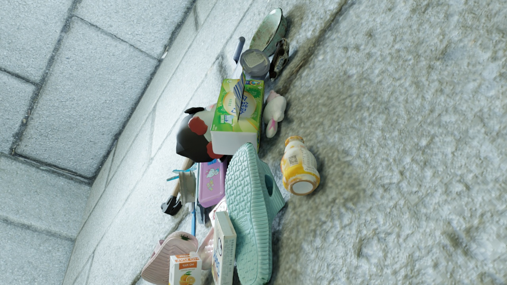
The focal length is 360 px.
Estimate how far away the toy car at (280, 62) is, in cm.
91.2
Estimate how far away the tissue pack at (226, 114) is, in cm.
82.3
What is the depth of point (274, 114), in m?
0.797
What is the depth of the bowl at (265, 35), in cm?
103.1
